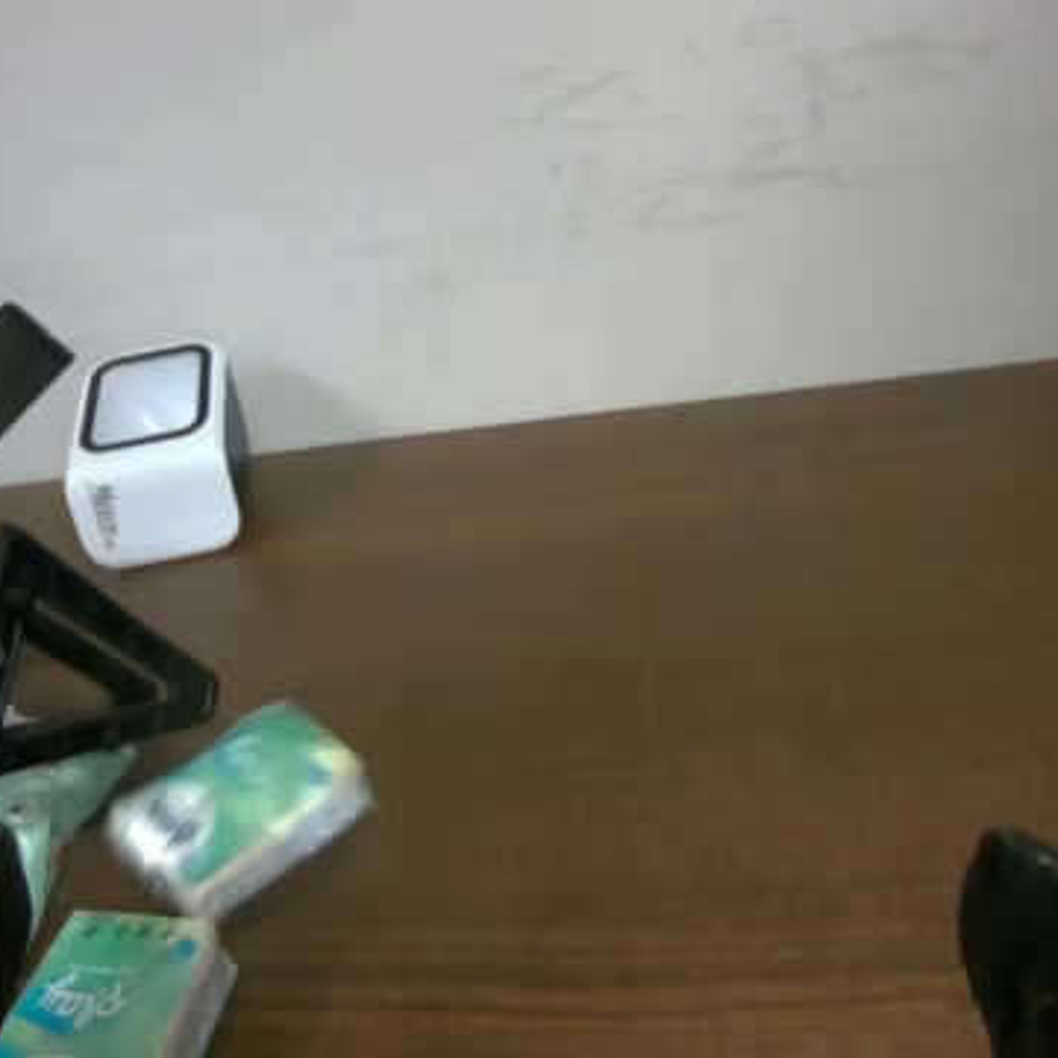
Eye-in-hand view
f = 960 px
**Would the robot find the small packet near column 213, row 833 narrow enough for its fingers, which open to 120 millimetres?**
yes

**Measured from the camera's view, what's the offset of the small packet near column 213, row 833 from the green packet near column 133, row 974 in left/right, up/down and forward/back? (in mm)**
10 millimetres to the right; 26 millimetres up; 44 millimetres forward

